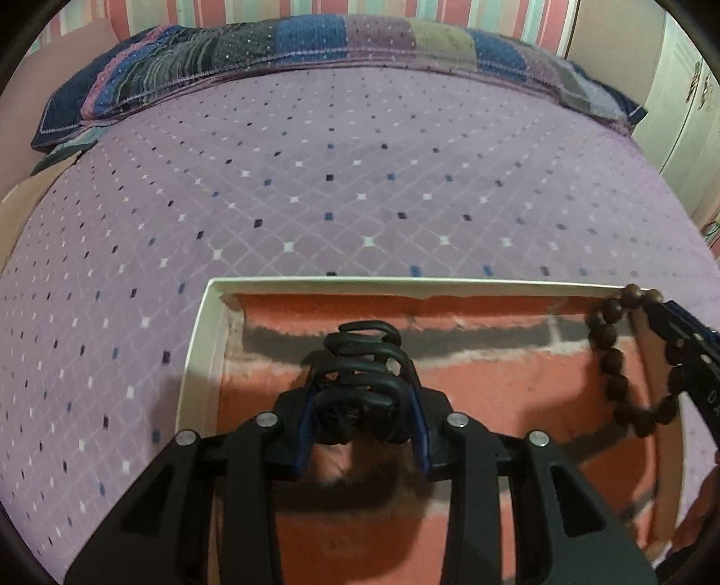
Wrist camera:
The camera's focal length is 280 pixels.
Is the purple diamond-pattern bedspread seen at x=337, y=189 or the shallow white-rimmed tray seen at x=200, y=355 the nearer one? -> The shallow white-rimmed tray.
Can you see whether the spot at x=532, y=339 or the spot at x=357, y=495 is farther from the camera? -> The spot at x=532, y=339.
From the viewpoint of this shot, is the spot at x=387, y=454 under 58 mm away? -> No.
